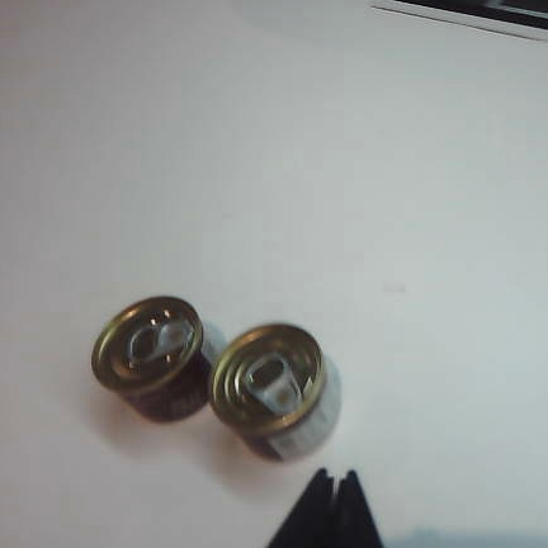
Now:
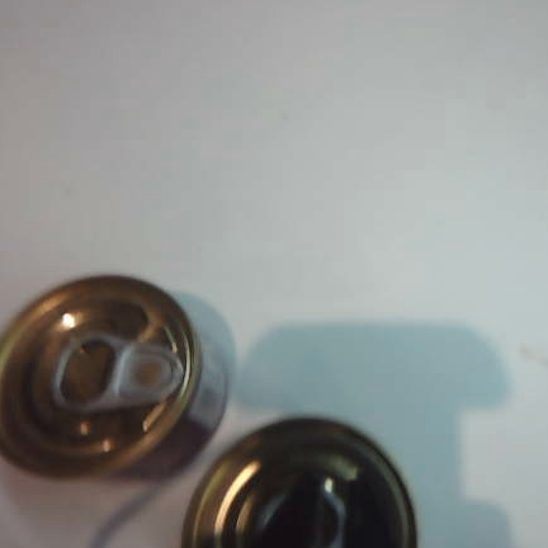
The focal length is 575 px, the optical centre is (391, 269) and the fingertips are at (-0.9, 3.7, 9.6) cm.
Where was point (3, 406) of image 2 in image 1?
[103, 365]
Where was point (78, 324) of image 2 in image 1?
[139, 323]
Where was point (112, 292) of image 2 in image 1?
[153, 306]
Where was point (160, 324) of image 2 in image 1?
[179, 315]
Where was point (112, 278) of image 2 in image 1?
[152, 300]
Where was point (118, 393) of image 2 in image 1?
[162, 346]
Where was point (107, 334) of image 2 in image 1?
[153, 325]
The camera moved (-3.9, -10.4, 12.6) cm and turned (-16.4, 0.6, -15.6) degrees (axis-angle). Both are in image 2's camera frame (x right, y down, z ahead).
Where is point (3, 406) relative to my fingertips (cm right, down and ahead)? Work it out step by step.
Match in image 1: (103, 365)
Lens distortion: small
Without the rotation = (103, 365) rotated by (16.4, -0.6, 15.6) degrees = (99, 118)
Disparity in y = 118 - 406 = -288 px
Pixels from centre = 118 - 269 = -151 px
Depth = (focal length * move down - pixels from centre * move ahead) / disparity = (575 * (-10.4) - (-151) * 12.6) / (-288) = (-5980 - (-1902.6)) / (-288) = -4077.4 / (-288) = 14.2 cm
Right of the camera = (x - centre x) * depth / focal length = (3 - 391) * 14.2 / 575 = -9.6 cm
Down from the camera = (y - centre y) * depth / focal length = (406 - 269) * 14.2 / 575 = 3.4 cm
From the fingertips = (right, down, depth) - fingertips = (-9.6, 3.4, 14.2) - (-0.9, 3.7, 9.6) = (-8.7, -0.3, 4.6) cm
Between the fingers? no
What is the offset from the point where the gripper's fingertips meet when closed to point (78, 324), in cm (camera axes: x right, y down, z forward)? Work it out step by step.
Match in image 1: (139, 323)
Lens distortion: small
Without the rotation = (139, 323) rotated by (16.4, -0.6, 15.6) degrees = (141, 85)
Disparity in y = 85 - 324 = -239 px
Pixels from centre = 85 - 269 = -184 px
Depth = (focal length * move down - pixels from centre * move ahead) / disparity = (575 * (-10.4) - (-184) * 12.6) / (-239) = (-5980 - (-2318.4)) / (-239) = -3661.6 / (-239) = 15.3 cm
Right of the camera = (x - centre x) * depth / focal length = (78 - 391) * 15.3 / 575 = -8.3 cm
Down from the camera = (y - centre y) * depth / focal length = (324 - 269) * 15.3 / 575 = 1.5 cm
From the fingertips = (right, down, depth) - fingertips = (-8.3, 1.5, 15.3) - (-0.9, 3.7, 9.6) = (-7.4, -2.2, 5.7) cm
Between the fingers? no
